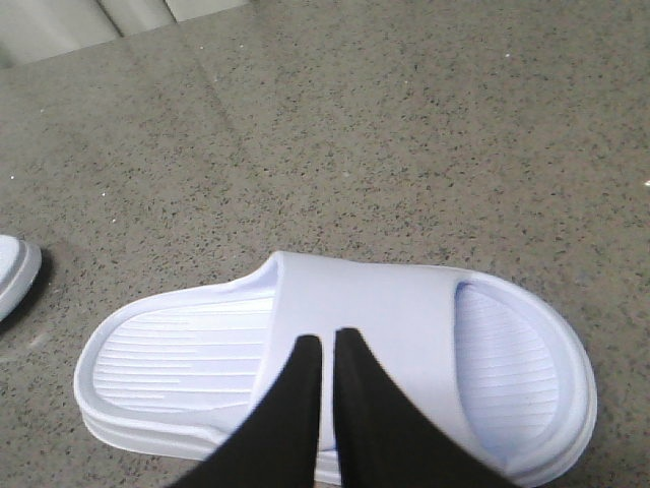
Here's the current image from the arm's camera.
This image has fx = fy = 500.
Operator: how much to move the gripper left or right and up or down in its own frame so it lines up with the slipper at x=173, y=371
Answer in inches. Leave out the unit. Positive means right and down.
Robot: -3.0, 3.1
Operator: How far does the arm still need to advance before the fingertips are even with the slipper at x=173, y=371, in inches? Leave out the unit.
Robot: 4.3
